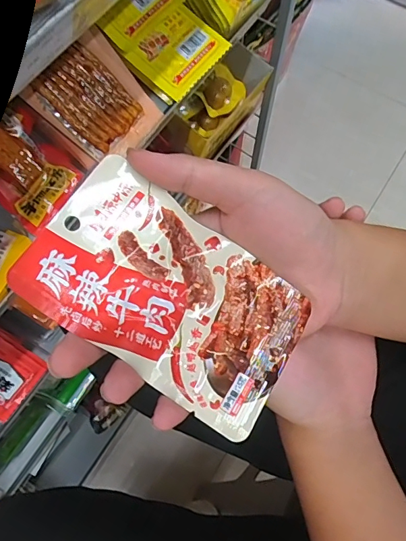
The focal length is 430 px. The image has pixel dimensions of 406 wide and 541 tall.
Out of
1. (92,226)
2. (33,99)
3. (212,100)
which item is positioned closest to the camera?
(92,226)

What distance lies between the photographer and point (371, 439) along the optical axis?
0.895ft

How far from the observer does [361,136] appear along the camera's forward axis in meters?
1.216

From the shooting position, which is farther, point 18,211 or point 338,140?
point 338,140

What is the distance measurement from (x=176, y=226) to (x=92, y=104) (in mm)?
197

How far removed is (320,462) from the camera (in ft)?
0.841

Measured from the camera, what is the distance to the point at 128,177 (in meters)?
0.230

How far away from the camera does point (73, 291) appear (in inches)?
8.42

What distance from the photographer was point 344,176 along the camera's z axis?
1.189 m

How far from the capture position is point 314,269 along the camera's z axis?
240 mm

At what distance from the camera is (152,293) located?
0.220m

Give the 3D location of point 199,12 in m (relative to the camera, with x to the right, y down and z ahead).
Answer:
(-0.003, -0.257, 0.432)

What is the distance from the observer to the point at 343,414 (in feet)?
0.862

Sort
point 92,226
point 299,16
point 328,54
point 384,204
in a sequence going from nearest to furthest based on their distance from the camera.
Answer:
point 92,226, point 299,16, point 384,204, point 328,54

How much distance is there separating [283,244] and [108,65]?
0.257 m

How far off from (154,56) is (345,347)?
12.48 inches

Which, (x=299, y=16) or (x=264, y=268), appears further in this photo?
(x=299, y=16)

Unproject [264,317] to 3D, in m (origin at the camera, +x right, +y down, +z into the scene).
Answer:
(0.034, 0.026, 0.240)

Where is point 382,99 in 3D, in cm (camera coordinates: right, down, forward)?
(52.1, -49.6, 125.9)

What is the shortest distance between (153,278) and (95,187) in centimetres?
5.6

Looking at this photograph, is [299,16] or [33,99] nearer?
[33,99]

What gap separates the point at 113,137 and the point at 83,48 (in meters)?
0.076

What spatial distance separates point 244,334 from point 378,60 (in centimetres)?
137.9
